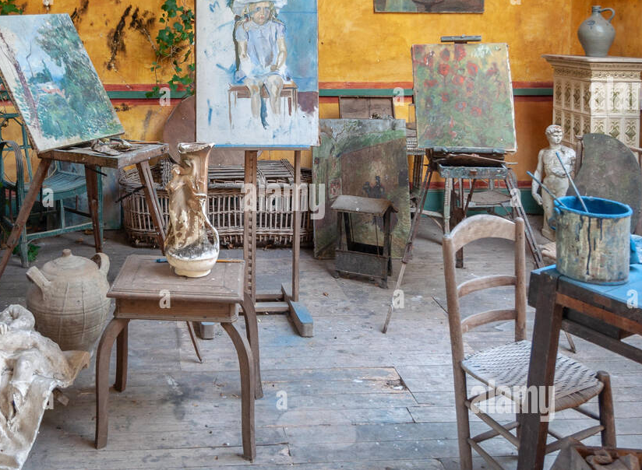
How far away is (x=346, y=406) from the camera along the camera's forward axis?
3.84 metres

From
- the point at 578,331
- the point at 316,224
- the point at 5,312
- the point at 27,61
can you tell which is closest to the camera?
the point at 578,331

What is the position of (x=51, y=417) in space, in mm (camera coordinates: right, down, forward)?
(-1149, 780, 3648)

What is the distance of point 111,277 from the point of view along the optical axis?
562 centimetres

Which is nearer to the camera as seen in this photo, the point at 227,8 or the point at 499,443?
the point at 499,443

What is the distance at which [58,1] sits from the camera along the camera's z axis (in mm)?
6805

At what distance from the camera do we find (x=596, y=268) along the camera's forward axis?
2538 mm

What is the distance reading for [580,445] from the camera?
112 inches

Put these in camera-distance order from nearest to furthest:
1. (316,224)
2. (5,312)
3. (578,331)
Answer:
(578,331) < (5,312) < (316,224)

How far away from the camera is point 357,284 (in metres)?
5.70

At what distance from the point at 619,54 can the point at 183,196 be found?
4833 mm

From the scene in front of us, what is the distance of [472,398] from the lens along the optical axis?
120 inches

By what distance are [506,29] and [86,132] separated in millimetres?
4152

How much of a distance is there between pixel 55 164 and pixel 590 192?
12.6 ft

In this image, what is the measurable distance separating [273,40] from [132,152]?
0.97 metres

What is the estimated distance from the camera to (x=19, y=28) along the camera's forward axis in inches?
181

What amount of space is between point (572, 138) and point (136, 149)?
372 centimetres

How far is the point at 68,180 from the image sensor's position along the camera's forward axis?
20.3 feet

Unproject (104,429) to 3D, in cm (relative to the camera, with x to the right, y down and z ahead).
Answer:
(-85, 77, 339)

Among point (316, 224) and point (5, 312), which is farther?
point (316, 224)

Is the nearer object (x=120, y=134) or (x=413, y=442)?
(x=413, y=442)

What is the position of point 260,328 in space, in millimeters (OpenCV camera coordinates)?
(-337, 522, 4806)

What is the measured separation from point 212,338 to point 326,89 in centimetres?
322
